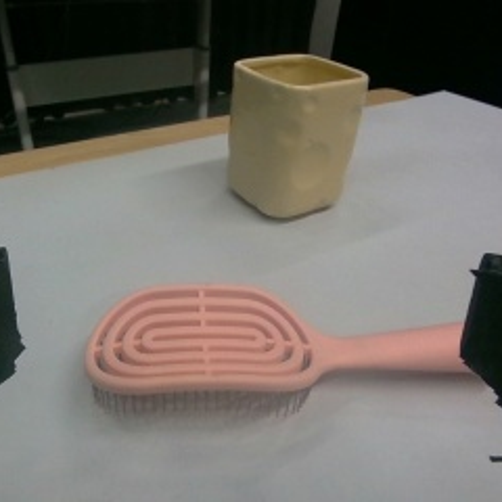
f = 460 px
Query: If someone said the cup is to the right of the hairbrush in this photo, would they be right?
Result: yes
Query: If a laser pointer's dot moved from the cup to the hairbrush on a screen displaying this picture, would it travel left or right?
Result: left
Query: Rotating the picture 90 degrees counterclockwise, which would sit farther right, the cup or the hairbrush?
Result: the hairbrush
